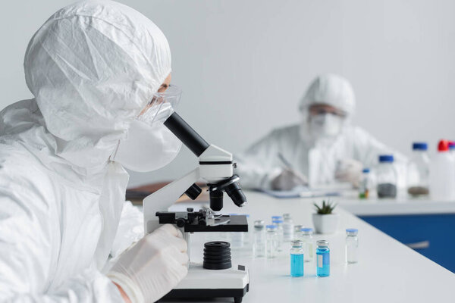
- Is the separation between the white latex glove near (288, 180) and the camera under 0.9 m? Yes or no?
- No.
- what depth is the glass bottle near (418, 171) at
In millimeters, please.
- About 1872 mm.
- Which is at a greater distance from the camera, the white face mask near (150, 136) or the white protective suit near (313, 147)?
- The white protective suit.
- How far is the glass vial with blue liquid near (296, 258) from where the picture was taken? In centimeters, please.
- About 115.2 cm.
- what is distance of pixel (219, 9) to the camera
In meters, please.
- About 2.673 m.
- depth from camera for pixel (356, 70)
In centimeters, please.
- About 280.6 cm.
